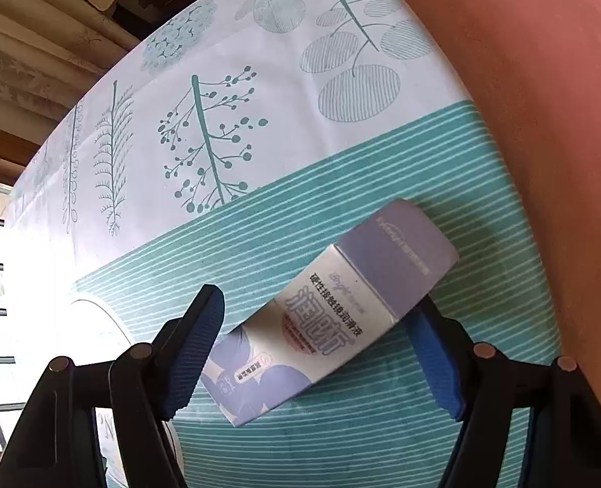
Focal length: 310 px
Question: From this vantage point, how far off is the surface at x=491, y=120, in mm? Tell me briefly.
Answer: From the viewpoint of this photo, the surface at x=491, y=120 is 233 millimeters away.

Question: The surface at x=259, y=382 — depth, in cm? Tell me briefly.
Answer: The surface at x=259, y=382 is at a depth of 10.9 centimeters.

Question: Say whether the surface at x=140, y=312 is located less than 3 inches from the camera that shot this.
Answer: no

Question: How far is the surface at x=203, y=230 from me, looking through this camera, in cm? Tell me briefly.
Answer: From the lens, the surface at x=203, y=230 is about 17.2 centimeters away.

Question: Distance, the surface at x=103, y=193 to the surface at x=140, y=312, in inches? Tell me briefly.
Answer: The real-world distance between the surface at x=103, y=193 and the surface at x=140, y=312 is approximately 4.3 inches.

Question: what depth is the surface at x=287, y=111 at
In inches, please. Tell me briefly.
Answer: Measured from the camera, the surface at x=287, y=111 is 6.2 inches away.

